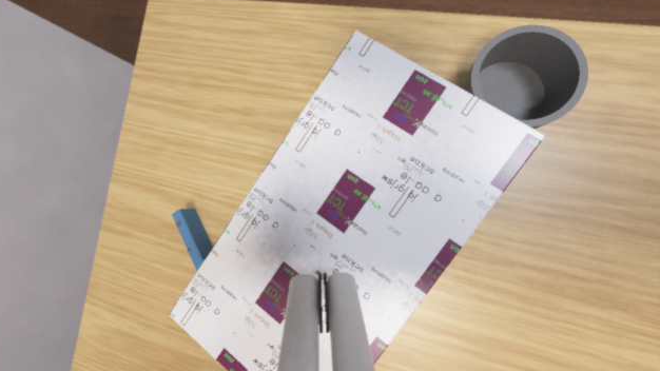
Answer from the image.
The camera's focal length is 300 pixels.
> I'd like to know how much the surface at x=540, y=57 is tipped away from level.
87 deg
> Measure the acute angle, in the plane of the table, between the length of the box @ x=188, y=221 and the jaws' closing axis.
63 deg
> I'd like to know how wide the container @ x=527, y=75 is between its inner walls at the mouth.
0.050 metres
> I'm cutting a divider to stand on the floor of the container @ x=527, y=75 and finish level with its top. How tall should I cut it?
0.034 metres
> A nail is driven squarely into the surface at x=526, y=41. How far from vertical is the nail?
88 deg
